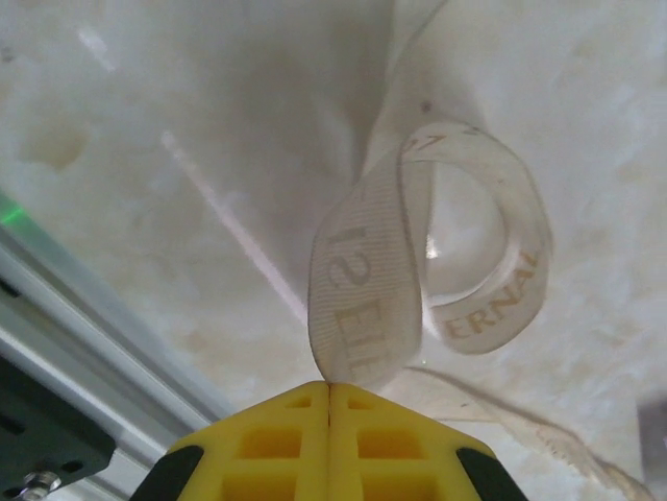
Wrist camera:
Prompt: What depth would a depth sensor at the camera report for the point at (x=541, y=204), in cm? Leave out the unit.
Response: 13.1

Prompt: What depth would a depth sensor at the camera report for the point at (x=573, y=413), in cm? Leave out the unit.
Response: 19.1

Prompt: What depth would a depth sensor at the camera report for the point at (x=200, y=275), in cm? Leave out the unit.
Response: 13.6

Prompt: What depth would a depth sensor at the camera report for the point at (x=138, y=92), in cm? Leave out the unit.
Response: 10.5

